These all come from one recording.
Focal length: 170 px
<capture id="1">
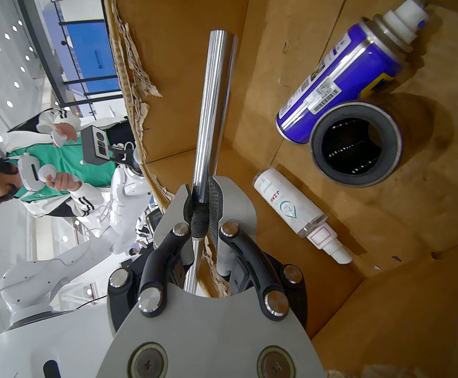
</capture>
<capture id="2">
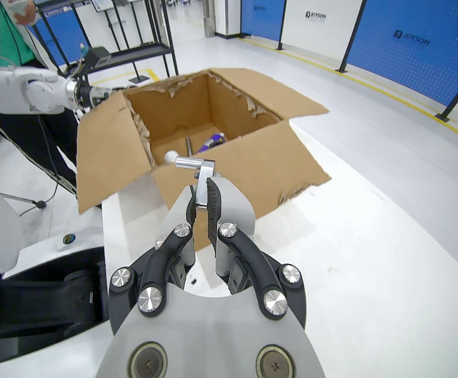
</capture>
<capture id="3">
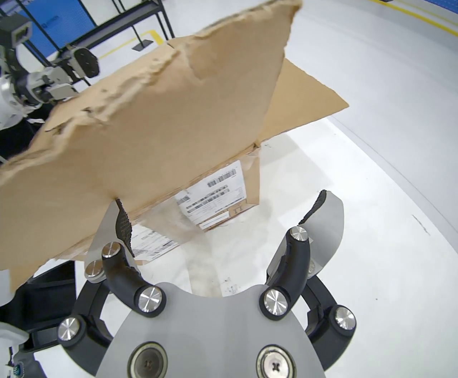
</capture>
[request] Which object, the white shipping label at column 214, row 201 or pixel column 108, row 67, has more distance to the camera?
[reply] Pixel column 108, row 67 sits farther back.
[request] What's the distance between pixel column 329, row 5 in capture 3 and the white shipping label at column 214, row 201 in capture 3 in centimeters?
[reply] Looks like 292.0 cm.
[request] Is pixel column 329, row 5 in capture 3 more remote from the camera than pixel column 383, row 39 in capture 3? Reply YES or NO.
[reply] YES.
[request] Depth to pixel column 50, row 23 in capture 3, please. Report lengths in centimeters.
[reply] The camera is 245.8 cm from pixel column 50, row 23 in capture 3.
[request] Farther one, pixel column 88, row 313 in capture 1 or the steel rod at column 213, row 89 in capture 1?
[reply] Looks like pixel column 88, row 313 in capture 1.
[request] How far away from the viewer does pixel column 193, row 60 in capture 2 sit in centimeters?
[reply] Roughly 299.5 cm.
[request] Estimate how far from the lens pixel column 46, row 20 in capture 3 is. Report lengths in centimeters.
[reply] About 239.1 cm from the camera.
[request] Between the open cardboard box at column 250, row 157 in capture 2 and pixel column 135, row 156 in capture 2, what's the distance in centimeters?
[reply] Just about 17.2 cm.
